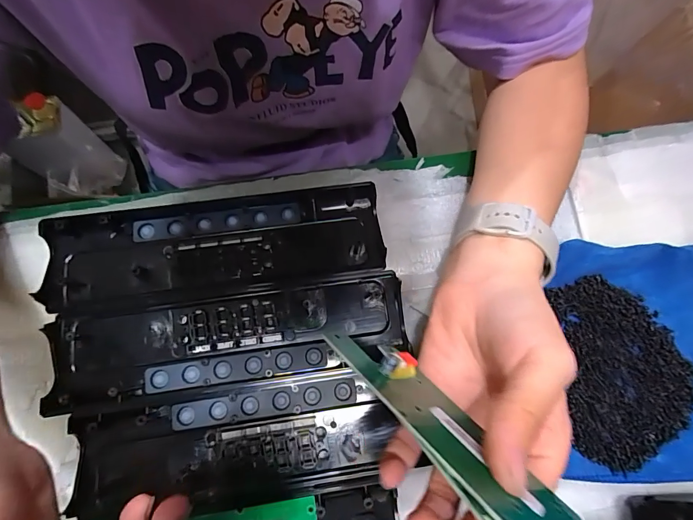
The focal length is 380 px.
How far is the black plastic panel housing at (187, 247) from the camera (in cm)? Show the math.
Edge pixels: (44, 274), (382, 233)
True size: about 25.9 cm
Size in pixels = sqrt((382 - 44)^2 + (274 - 233)^2) = 340 px
Distance from the camera = focal length * true size / size in pixels = 380 * 25.9 / 340 = 28.9 cm
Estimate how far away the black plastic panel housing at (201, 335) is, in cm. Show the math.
Edge pixels: (55, 367), (403, 319)
True size: about 25.0 cm
Size in pixels = sqrt((403 - 55)^2 + (367 - 319)^2) = 351 px
Distance from the camera = focal length * true size / size in pixels = 380 * 25.0 / 351 = 27.1 cm
